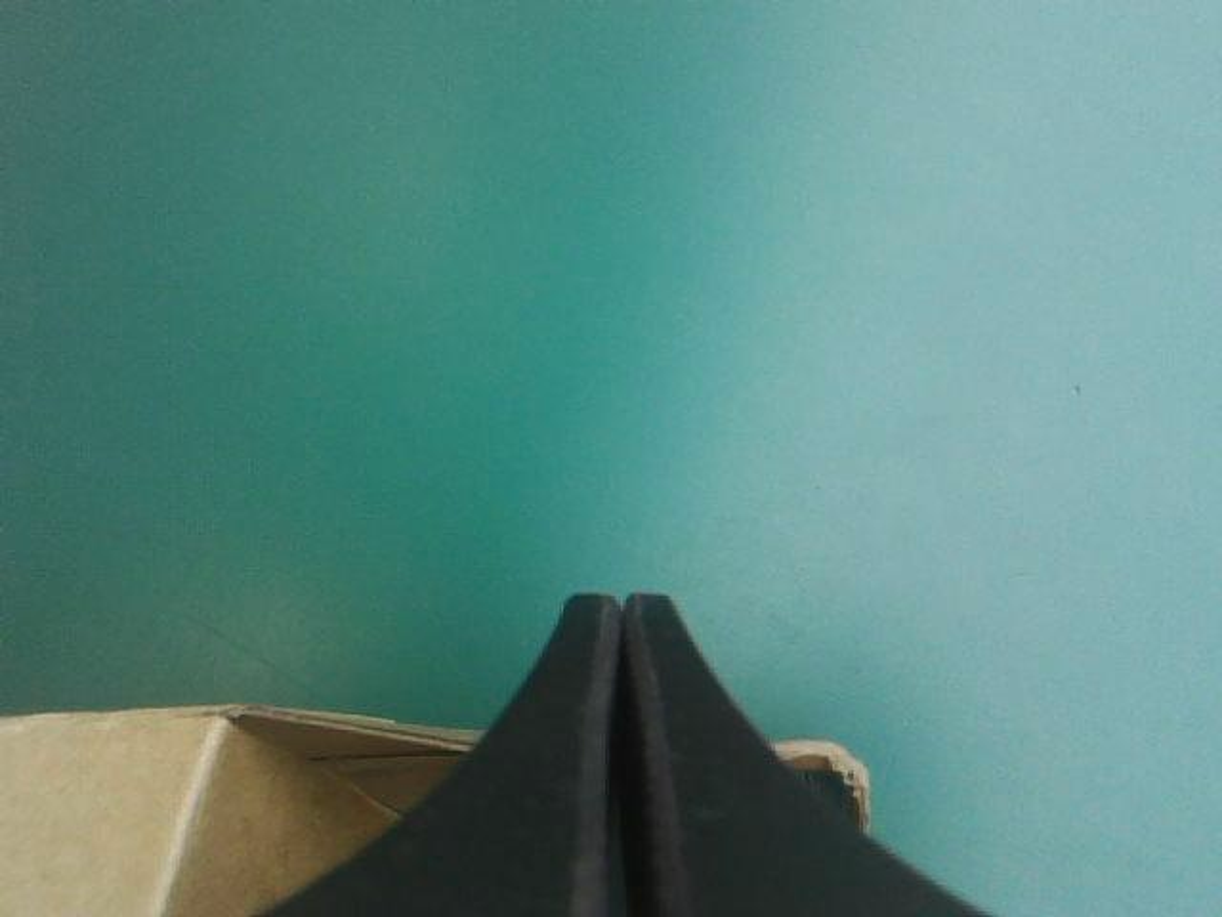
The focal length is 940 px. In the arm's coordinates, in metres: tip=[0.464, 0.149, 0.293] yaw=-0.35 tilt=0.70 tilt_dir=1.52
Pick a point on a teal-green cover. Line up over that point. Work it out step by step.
Teal-green cover: at (575, 287)
Where the gripper would land: (756, 695)
Gap right in the picture ≈ -0.067 m
Gap up in the picture ≈ 0.154 m
Picture right, in the arm's axes = (cos(yaw), sin(yaw)) = (cos(-0.35), sin(-0.35)) = (0.939, -0.343)
Picture up, in the arm's axes = (-sin(yaw), cos(yaw)) = (0.343, 0.939)
Move = gap right · picture right + gap up · picture up = -0.067 · (0.939, -0.343) + 0.154 · (0.343, 0.939) = (-0.010, 0.168) m
Target = tip + move = (0.464, 0.149) + (-0.010, 0.168) = (0.454, 0.317) m
Distance to move = √((-0.010)² + 0.168²) = 0.168 m
Lined up already (within 0.02 m)? 0.168 ≥ 0.02, so no
